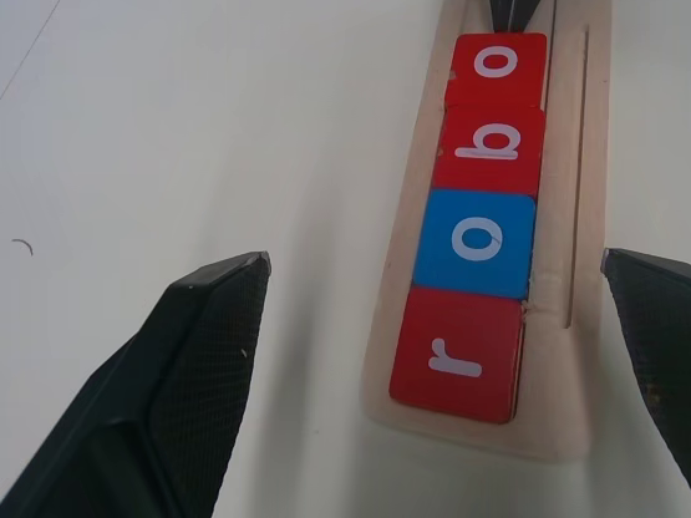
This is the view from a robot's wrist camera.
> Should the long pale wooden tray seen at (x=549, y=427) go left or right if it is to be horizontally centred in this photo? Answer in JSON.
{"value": "left"}
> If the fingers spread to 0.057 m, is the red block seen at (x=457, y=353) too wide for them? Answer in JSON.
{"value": false}
